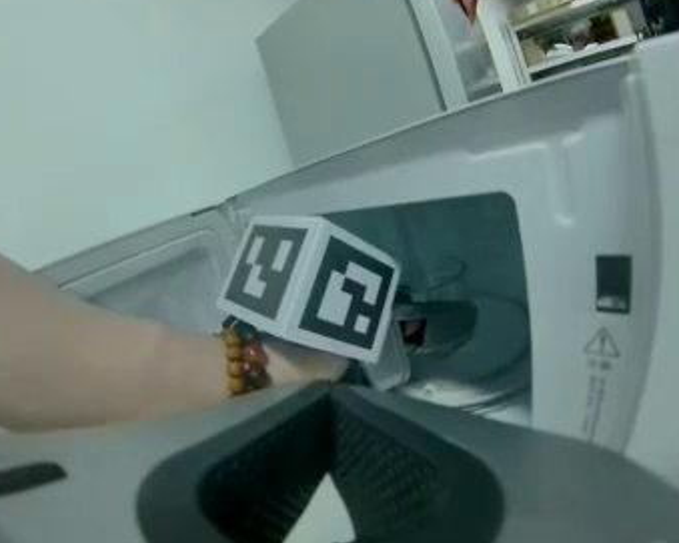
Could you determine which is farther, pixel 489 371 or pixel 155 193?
pixel 155 193

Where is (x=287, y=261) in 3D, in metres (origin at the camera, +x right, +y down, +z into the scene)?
(-0.028, -0.005, 0.158)

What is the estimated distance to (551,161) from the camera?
81 mm

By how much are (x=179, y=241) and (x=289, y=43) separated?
713mm

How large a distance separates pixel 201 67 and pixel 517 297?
3.287 ft

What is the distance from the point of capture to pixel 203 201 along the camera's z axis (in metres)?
0.806

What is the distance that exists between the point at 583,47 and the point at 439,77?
288.2 centimetres

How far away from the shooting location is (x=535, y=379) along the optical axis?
0.117 meters

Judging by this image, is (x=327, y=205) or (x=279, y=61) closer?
(x=327, y=205)

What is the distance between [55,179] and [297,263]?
83.8cm

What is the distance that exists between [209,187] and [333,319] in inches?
31.46

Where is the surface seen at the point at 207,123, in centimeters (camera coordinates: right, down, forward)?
(-39.6, -43.4, 78.3)

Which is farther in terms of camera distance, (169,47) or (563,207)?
(169,47)

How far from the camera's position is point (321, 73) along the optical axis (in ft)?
2.182

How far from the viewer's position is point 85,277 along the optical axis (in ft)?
0.711

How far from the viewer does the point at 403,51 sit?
52.0cm

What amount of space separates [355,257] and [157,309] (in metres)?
0.222

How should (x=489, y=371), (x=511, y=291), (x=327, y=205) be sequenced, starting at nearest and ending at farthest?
(x=327, y=205) → (x=489, y=371) → (x=511, y=291)

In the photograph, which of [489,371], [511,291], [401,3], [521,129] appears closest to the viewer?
[521,129]

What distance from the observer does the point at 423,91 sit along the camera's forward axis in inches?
21.29

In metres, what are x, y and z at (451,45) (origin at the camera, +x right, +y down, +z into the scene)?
(0.221, -0.426, 0.463)

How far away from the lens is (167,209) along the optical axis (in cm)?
74.9

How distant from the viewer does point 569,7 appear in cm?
157.5
